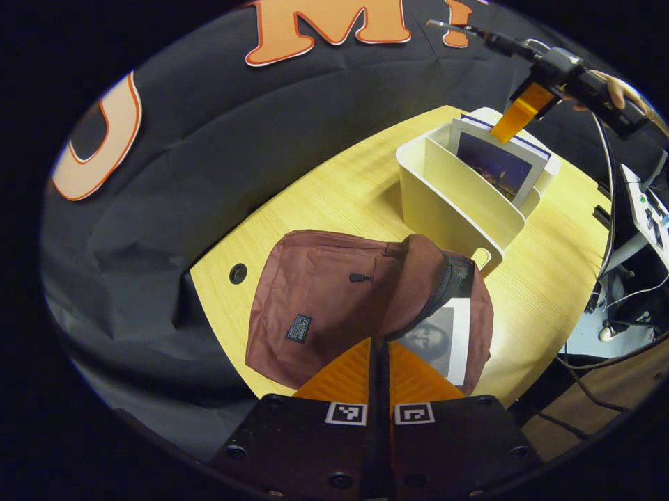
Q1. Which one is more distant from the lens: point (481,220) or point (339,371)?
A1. Of point (481,220) and point (339,371), the one sitting further away is point (481,220).

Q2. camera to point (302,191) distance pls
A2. The depth of point (302,191) is 58.9 centimeters.

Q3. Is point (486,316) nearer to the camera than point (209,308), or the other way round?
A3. Comparing point (209,308) and point (486,316), the smaller distance from the camera belongs to point (486,316).

